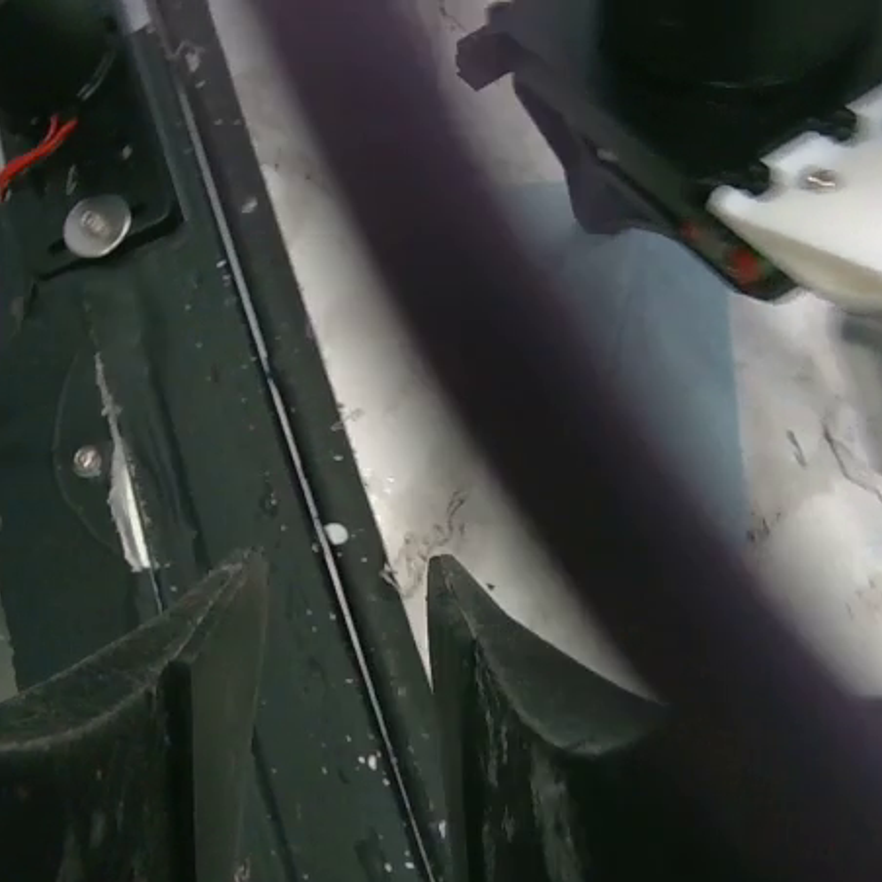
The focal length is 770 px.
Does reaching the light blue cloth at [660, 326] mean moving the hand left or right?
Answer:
Right.
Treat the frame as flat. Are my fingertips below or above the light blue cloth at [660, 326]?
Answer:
Below.
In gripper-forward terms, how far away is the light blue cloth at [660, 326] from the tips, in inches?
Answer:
About 5.0 in.
